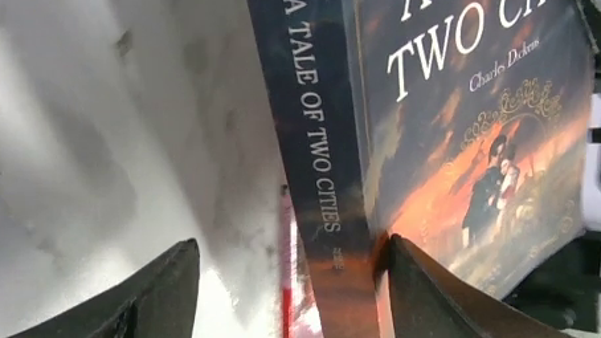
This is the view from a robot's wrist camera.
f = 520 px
- I need to line up with the shelved book at (426, 61). How far sideways?
A) left by 3.4 centimeters
B) right by 3.4 centimeters
- B)
- In gripper-forward terms, how far away is the shelved book at (426, 61) from the tips?
A) 2.5 centimeters
B) 1.4 centimeters
- A)
